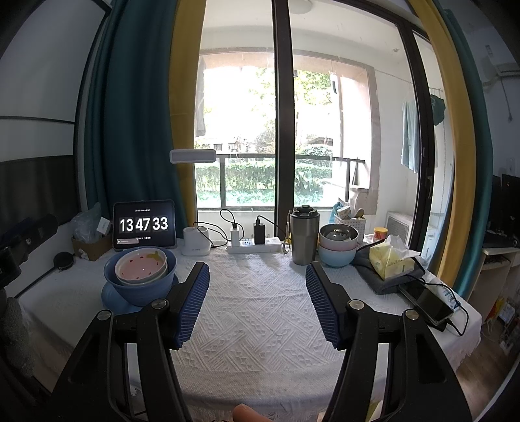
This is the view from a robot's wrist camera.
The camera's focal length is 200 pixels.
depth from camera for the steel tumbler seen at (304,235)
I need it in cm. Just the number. 55.4
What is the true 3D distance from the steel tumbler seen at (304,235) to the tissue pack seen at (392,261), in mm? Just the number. 256
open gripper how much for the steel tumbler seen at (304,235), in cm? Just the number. 7.6
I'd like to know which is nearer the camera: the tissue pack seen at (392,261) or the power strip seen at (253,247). tissue pack
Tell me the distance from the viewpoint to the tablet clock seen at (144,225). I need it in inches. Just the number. 25.2
